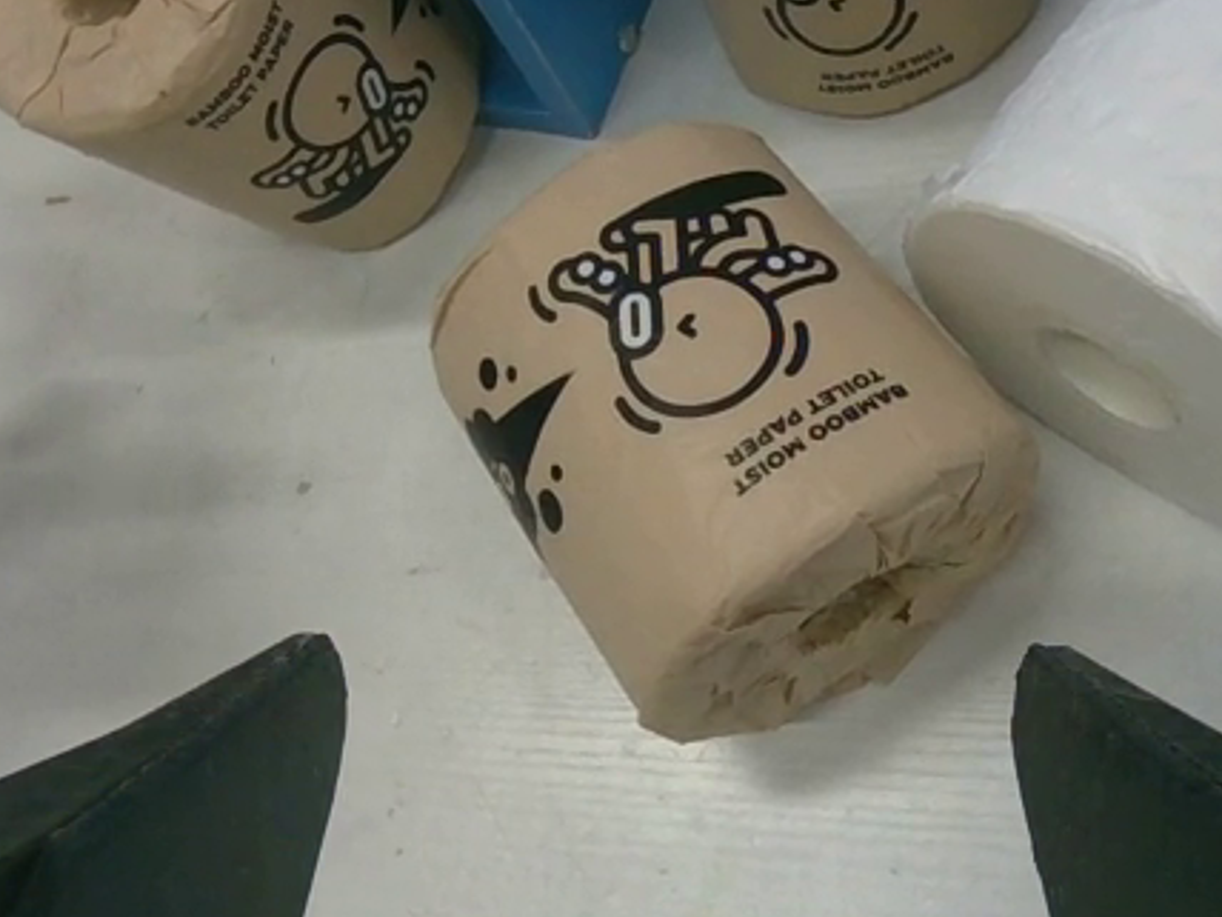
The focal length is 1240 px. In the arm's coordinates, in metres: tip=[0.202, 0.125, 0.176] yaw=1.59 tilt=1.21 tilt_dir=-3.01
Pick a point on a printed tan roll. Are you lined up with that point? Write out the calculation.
Printed tan roll: pixel (755, 449)
Where the gripper would land, going straight down: (895, 802)
Offset right in the image ~ -0.010 m
Offset up in the image ~ 0.059 m
Image right, in the arm's axes = (cos(yaw), sin(yaw)) = (cos(1.59), sin(1.59)) = (-0.019, 1.000)
Image up, in the arm's axes = (-sin(yaw), cos(yaw)) = (-1.000, -0.019)
Move = offset right * image right + offset up * image up = -0.010 * (-0.019, 1.000) + 0.059 * (-1.000, -0.019) = (-0.059, -0.011) m
Goal = tip + move = (0.202, 0.125) + (-0.059, -0.011) = (0.143, 0.114) m
Distance to move = sqrt((-0.059)**2 + (-0.011)**2) = 0.060 m
Lined up (within 0.02 m)? 0.060 >= 0.02, so no
